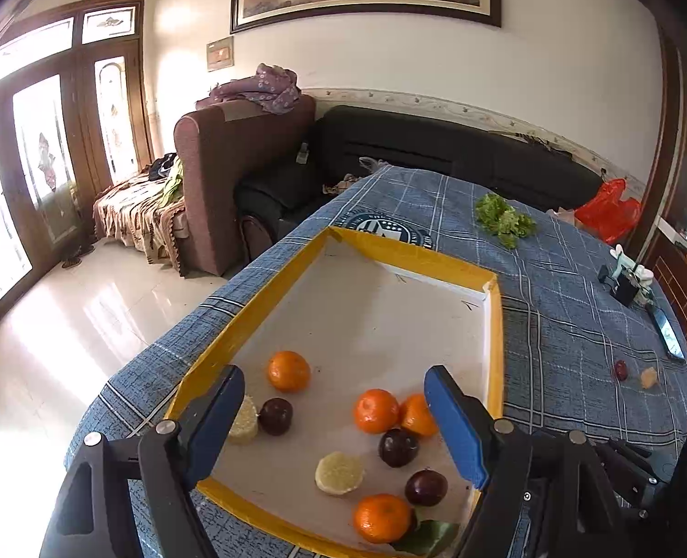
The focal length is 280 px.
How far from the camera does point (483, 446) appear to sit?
0.207 feet

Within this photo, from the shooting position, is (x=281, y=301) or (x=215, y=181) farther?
(x=215, y=181)

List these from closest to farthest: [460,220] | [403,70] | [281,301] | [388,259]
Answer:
[281,301], [388,259], [460,220], [403,70]

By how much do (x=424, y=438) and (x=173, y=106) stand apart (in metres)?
3.17

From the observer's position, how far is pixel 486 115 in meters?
1.29

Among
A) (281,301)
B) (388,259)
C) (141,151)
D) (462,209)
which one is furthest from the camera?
(141,151)

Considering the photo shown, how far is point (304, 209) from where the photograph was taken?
1314mm

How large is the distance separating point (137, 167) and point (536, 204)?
3514mm

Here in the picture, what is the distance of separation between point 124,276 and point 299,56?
192.7cm

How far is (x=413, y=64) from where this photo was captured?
4.226ft

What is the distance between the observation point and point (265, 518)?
0.392ft

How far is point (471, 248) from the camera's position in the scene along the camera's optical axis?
420mm

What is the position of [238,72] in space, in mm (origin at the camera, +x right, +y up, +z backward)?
(-811, 1656, -1670)

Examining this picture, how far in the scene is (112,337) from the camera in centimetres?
110.9

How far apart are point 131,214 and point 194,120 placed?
37.41 inches

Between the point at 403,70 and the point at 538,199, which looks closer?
the point at 538,199

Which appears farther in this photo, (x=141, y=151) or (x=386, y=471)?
(x=141, y=151)

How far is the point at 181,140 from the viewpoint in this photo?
990 mm

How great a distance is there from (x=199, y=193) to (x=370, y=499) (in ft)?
4.35

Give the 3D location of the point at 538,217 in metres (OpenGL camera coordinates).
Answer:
(0.476, 0.155, -0.554)

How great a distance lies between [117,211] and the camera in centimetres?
147.2

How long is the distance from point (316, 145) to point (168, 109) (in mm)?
1955

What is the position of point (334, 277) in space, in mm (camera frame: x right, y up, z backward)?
(-11, 2, -338)
